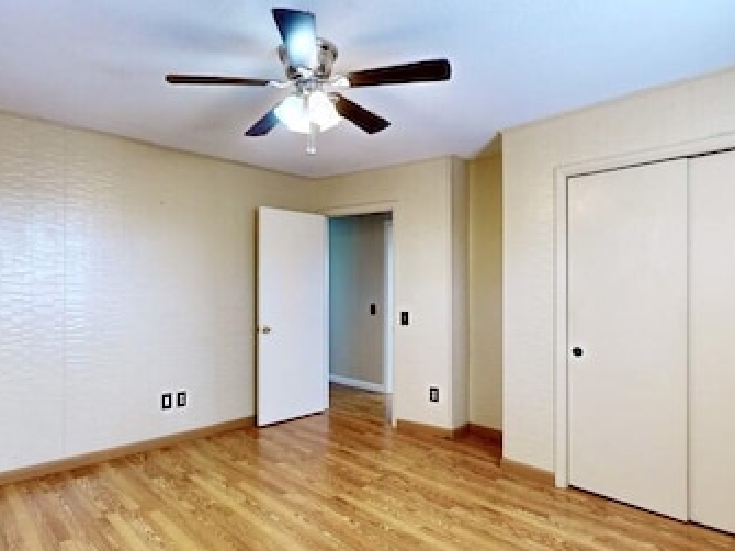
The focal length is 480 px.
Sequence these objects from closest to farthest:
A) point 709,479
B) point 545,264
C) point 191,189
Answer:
point 709,479 < point 545,264 < point 191,189

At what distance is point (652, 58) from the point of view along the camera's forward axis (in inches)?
93.4

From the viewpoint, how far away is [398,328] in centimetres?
423

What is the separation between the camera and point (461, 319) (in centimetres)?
411

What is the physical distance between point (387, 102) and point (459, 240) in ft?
5.35

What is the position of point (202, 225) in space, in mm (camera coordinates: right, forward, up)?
(-1362, 3817, 408)

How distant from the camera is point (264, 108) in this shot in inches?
110

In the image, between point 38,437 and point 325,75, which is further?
point 38,437

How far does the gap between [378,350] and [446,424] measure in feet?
6.20

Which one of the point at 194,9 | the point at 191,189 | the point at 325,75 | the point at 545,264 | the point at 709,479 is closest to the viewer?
the point at 194,9

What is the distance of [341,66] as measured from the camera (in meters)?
2.29

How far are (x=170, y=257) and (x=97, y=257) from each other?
547 mm

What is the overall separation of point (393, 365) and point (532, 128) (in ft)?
7.09

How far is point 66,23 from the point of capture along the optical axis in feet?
5.95

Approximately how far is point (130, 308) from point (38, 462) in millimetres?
1134

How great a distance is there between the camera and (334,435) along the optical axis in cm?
390

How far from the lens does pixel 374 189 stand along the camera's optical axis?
439 centimetres

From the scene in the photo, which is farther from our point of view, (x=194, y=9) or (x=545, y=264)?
(x=545, y=264)

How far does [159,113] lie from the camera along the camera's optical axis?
280 cm

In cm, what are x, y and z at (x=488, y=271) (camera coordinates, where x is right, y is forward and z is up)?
(96, 411, 3)

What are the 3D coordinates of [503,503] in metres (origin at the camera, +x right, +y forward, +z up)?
(0.74, 2.79, -1.29)

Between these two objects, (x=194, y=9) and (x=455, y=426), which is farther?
(x=455, y=426)

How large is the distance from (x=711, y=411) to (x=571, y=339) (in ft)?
2.40
